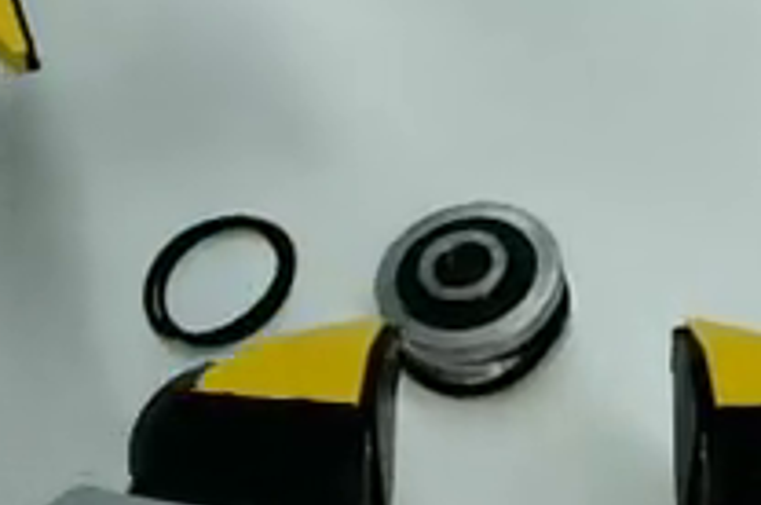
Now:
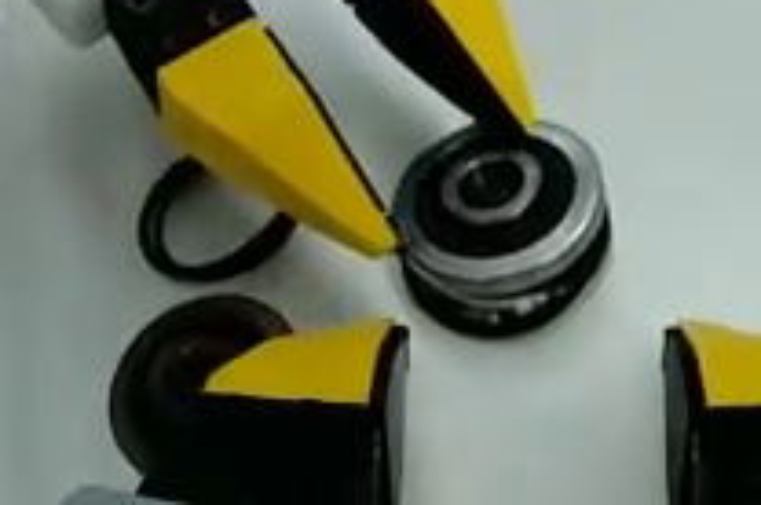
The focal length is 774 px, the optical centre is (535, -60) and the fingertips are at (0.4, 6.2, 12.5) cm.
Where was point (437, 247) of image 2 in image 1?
[414, 318]
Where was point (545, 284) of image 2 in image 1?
[513, 351]
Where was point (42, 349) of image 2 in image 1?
[57, 403]
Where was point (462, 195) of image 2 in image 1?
[437, 274]
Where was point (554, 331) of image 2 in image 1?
[521, 391]
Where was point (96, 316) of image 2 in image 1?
[108, 373]
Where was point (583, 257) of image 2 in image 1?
[546, 327]
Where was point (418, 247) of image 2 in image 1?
[398, 317]
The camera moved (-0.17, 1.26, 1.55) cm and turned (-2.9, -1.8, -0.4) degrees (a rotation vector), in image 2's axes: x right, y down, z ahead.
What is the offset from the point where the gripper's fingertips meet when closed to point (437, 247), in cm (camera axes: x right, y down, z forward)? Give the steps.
Same point in image 1: (414, 318)
Lens distortion: too large to triangulate
Depth by eye ≈ 13.5 cm
Right of the camera ≈ -1.8 cm
Down from the camera ≈ 5.7 cm
From the fingertips = (right, down, depth) - fingertips = (-1.8, 5.7, 13.5) - (0.4, 6.2, 12.5) = (-2.2, -0.5, 1.0) cm
Between the fingers? maybe
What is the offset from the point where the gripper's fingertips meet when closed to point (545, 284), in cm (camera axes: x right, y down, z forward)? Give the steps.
Same point in image 1: (513, 351)
Lens distortion: too large to triangulate
Depth by eye ≈ 13.0 cm
Right of the camera ≈ 0.2 cm
Down from the camera ≈ 6.2 cm
From the fingertips = (right, down, depth) - fingertips = (0.2, 6.2, 13.0) - (0.4, 6.2, 12.5) = (-0.2, 0.0, 0.5) cm
Between the fingers? yes
